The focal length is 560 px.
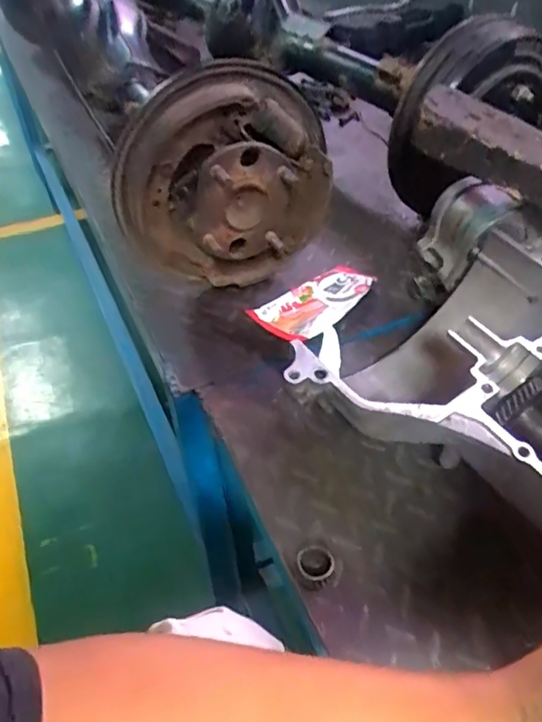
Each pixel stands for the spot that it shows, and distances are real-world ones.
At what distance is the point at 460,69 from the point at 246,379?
1.529ft

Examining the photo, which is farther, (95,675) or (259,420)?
(259,420)

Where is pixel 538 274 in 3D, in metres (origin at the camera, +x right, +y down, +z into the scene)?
(0.263, -0.085, 0.552)

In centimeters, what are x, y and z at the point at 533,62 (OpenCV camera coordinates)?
(33.6, -38.2, 71.8)

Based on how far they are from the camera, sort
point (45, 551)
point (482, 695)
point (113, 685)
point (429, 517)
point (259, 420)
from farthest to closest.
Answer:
point (45, 551) > point (259, 420) > point (429, 517) > point (113, 685) > point (482, 695)

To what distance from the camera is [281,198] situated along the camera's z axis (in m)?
0.68

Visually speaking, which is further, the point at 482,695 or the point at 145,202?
the point at 145,202

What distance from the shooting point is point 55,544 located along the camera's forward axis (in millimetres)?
1260

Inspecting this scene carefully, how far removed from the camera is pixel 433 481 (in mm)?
518

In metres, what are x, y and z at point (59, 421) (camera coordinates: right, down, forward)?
(-0.593, 0.170, 1.575)

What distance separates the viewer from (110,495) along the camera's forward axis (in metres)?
1.32

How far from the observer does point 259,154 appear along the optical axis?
626 mm

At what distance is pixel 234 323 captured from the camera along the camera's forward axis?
0.72 metres

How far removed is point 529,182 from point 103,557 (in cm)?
113.9

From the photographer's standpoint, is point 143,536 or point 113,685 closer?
point 113,685

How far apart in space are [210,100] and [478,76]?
35.8 cm

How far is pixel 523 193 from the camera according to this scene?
55.9 cm

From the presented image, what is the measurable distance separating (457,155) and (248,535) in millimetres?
681

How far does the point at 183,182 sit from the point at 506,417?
0.43 meters

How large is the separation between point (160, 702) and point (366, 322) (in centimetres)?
48.8

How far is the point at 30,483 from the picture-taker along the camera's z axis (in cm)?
140.7

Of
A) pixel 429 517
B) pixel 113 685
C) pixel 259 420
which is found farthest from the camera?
pixel 259 420

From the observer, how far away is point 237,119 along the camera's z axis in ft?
2.07
